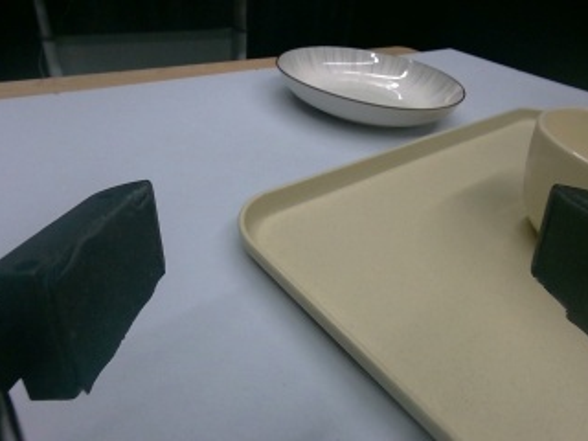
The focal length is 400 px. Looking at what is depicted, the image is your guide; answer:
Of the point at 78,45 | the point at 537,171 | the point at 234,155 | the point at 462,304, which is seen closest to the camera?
the point at 462,304

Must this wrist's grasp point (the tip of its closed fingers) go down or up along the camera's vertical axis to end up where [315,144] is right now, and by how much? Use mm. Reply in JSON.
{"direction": "up", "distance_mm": 55}

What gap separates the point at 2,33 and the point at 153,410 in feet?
5.580

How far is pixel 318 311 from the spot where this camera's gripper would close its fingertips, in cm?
6.7

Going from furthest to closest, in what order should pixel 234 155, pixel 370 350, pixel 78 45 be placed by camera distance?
pixel 78 45
pixel 234 155
pixel 370 350

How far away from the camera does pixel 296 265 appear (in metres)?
0.195

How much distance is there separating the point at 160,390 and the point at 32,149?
201 millimetres

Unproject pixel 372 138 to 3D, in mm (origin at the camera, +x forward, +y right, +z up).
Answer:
(333, 66, 69)

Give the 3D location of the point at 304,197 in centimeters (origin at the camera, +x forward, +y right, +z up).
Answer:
(23.8, 0.6, 1.4)

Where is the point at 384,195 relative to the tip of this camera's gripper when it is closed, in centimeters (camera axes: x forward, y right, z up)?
(14.7, 4.7, 1.1)

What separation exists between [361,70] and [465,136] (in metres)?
0.159

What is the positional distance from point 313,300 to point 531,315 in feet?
0.354

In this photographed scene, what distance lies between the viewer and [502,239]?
0.749 feet

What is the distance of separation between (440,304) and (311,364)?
70 millimetres

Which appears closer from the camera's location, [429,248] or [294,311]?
[294,311]

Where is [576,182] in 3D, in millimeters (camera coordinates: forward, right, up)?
(180, 134, 18)

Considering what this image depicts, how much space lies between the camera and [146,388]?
0.141 meters

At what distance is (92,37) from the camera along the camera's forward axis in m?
1.537

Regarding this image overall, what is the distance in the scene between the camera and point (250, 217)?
212 millimetres

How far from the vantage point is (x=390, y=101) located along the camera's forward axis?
406mm

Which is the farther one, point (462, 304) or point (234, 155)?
point (234, 155)

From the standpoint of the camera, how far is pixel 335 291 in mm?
183

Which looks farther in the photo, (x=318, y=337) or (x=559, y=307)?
(x=559, y=307)

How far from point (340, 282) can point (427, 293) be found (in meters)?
0.042

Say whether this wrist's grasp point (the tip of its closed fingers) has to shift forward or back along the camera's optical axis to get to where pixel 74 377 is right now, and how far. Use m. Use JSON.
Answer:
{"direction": "back", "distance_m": 0.044}

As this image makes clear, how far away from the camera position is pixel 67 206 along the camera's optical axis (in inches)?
8.62

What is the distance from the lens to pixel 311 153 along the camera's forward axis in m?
0.301
